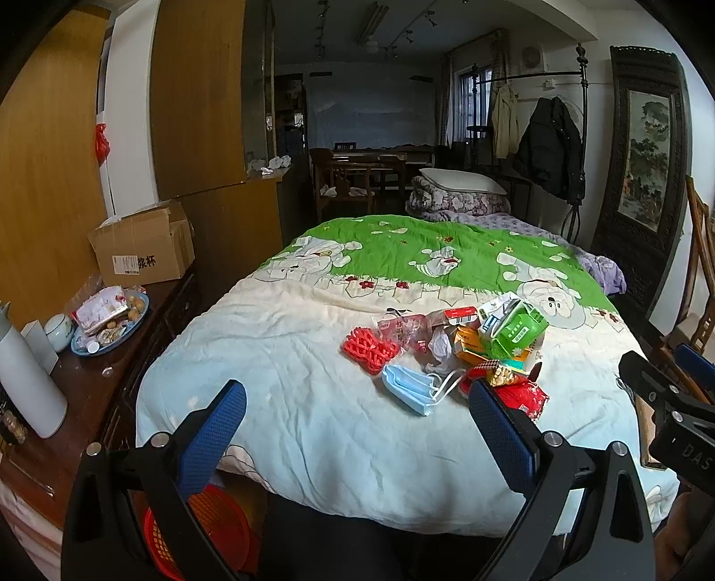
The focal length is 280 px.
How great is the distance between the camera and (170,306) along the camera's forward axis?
75.9cm

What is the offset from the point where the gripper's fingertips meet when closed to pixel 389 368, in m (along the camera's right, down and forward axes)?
(0.036, 0.041, 0.189)

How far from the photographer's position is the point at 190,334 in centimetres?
40.6

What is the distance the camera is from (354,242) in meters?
0.73

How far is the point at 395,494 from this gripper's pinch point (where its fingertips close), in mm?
176

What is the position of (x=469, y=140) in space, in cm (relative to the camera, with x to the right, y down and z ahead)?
(127.9, -190.5, 260.1)

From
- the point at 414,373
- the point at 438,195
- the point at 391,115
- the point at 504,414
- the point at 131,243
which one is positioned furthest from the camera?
the point at 391,115

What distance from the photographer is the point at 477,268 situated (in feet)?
1.92

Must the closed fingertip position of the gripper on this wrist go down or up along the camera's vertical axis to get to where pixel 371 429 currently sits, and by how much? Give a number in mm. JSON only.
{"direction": "down", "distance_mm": 102}

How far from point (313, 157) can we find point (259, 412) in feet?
6.35

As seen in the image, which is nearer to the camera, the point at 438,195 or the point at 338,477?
the point at 338,477

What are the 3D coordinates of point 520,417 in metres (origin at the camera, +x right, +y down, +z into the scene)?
(0.055, 0.039, 0.077)

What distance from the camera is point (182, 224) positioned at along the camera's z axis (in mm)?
833

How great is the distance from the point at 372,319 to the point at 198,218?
0.93 metres

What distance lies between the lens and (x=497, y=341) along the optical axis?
0.939 feet

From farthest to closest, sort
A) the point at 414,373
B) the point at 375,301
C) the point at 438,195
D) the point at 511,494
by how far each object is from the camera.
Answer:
the point at 438,195 > the point at 375,301 > the point at 414,373 > the point at 511,494

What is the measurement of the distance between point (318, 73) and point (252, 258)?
3.60 meters

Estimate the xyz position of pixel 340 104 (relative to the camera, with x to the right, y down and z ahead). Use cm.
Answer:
(-27.8, -282.9, 314.6)

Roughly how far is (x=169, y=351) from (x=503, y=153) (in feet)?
8.43

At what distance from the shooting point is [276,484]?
0.765 feet

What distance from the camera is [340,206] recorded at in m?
1.97

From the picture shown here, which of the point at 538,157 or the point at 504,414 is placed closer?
the point at 504,414

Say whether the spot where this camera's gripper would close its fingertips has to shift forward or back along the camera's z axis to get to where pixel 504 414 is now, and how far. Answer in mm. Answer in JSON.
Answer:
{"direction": "back", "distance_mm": 50}

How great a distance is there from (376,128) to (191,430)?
4174 millimetres

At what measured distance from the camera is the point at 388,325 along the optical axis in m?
0.37

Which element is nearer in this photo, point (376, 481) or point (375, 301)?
point (376, 481)

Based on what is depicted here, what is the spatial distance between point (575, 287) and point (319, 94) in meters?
4.03
